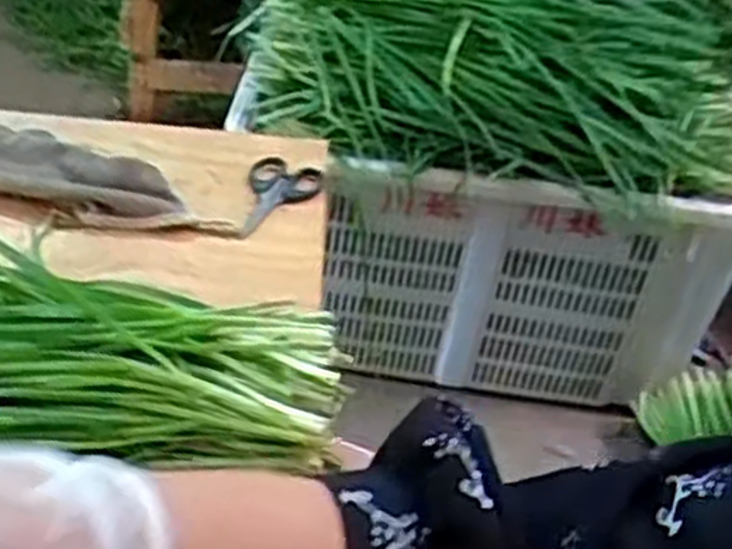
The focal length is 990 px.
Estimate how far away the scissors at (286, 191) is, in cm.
81.3
